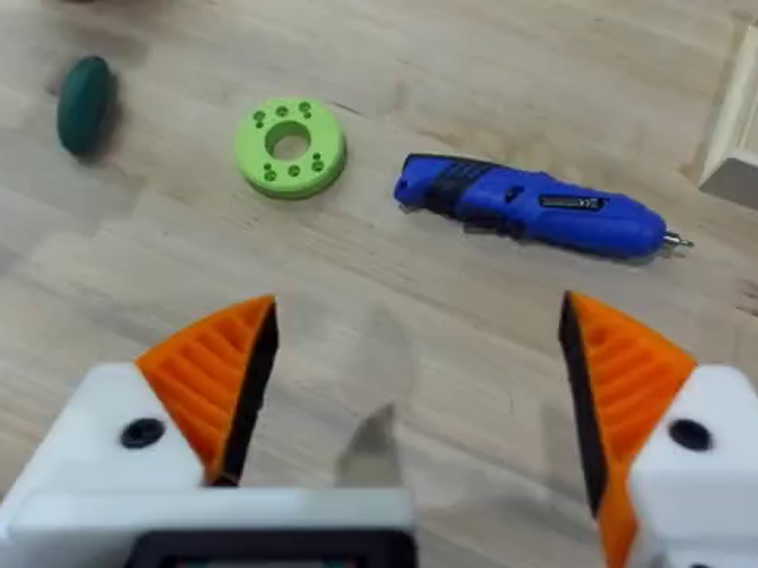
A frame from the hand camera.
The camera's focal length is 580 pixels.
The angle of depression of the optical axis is 72°.
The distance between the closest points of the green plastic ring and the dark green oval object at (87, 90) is 114 millimeters.
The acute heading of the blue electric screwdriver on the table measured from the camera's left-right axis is 16°.
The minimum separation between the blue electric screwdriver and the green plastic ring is 51 millimeters.
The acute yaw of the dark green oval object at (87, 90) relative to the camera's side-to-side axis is 83°.
